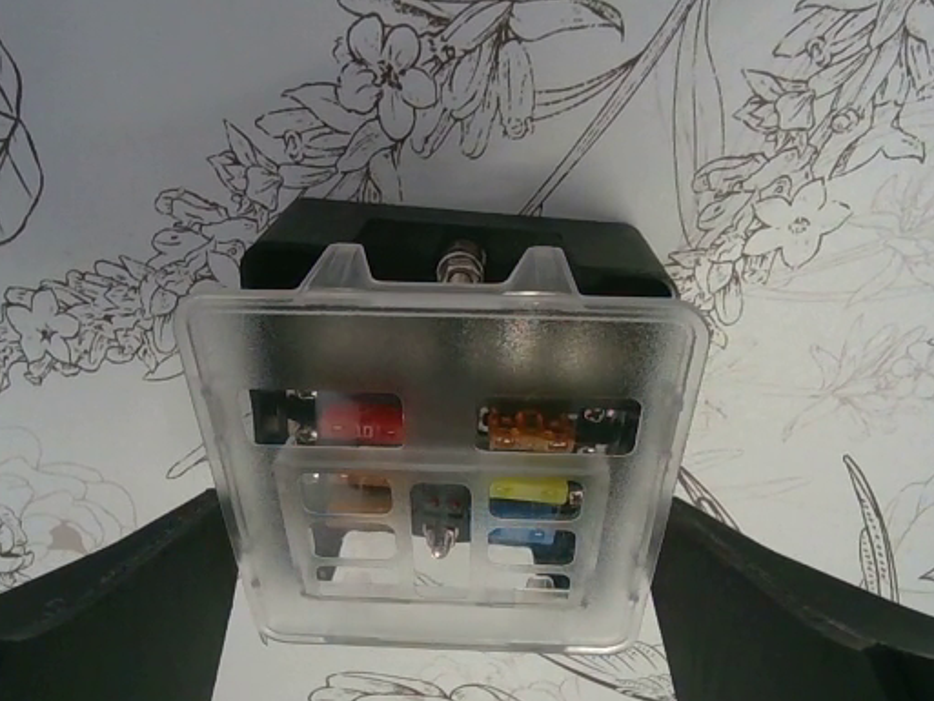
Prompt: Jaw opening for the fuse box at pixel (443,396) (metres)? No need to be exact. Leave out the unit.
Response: 0.08

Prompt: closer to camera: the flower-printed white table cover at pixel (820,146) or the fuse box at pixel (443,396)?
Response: fuse box

